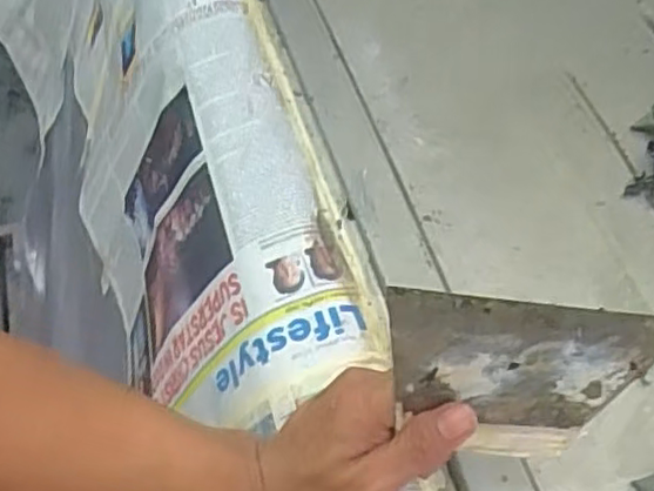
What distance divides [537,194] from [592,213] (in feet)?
0.13

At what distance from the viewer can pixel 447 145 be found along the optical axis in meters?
0.56

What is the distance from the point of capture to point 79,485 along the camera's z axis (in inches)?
14.50

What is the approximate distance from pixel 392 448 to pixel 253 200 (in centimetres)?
23.3

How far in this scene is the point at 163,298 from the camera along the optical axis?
595mm

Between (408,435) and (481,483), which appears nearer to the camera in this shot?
(408,435)

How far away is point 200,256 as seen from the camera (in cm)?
55.9

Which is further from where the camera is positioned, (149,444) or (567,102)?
(567,102)

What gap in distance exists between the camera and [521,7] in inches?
25.82

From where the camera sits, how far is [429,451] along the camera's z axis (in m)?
0.36

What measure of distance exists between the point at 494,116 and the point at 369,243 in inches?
5.32

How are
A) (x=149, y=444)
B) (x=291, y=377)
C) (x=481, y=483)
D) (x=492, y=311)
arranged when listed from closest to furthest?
(x=492, y=311), (x=149, y=444), (x=481, y=483), (x=291, y=377)

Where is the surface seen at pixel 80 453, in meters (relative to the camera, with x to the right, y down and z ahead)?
(-0.115, 0.097, 0.364)

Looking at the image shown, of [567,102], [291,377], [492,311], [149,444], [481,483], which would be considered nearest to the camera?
[492,311]

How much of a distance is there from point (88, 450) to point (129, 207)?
0.35m

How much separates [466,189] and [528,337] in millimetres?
198

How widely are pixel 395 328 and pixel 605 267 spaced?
0.22 m

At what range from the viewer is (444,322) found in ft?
1.11

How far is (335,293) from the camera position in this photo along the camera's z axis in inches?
19.54

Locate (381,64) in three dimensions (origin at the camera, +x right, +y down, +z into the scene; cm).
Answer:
(4.2, -14.1, 60.2)

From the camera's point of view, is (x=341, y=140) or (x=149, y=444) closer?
(x=149, y=444)

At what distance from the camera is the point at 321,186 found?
21.84 inches

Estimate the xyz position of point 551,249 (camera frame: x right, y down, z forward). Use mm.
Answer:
(147, 3, 505)
